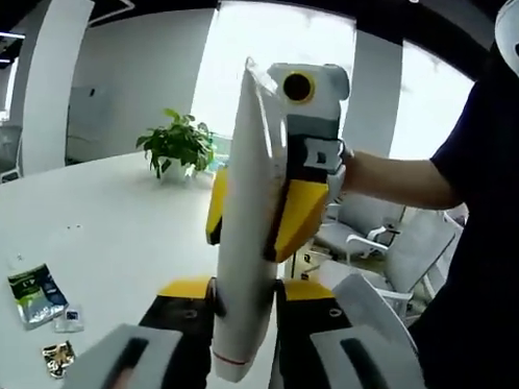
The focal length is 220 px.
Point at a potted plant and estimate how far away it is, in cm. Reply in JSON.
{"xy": [176, 147], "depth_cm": 99.3}
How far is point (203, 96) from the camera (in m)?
2.468
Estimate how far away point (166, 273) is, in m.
0.450
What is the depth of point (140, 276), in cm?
41.5
